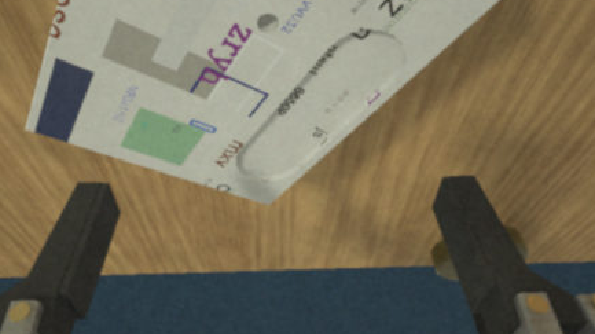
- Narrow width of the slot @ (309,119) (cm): 3
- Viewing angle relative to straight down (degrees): 53
